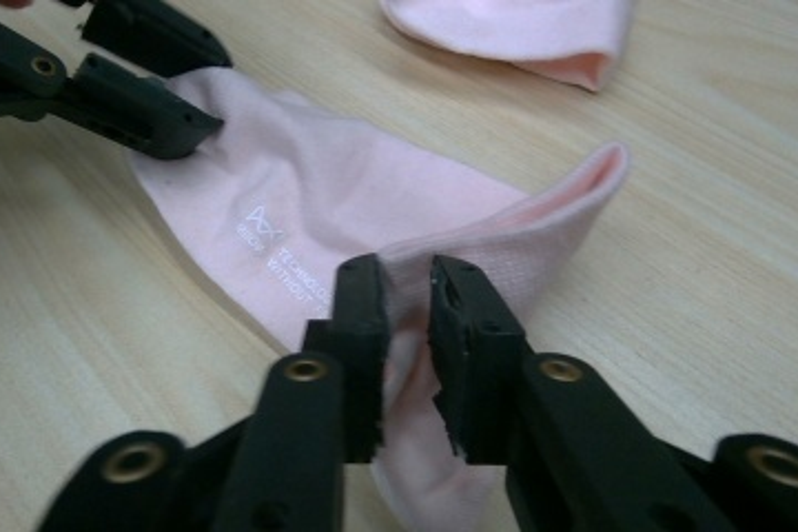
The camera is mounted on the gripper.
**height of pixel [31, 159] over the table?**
0 millimeters

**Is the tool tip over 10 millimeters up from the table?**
yep

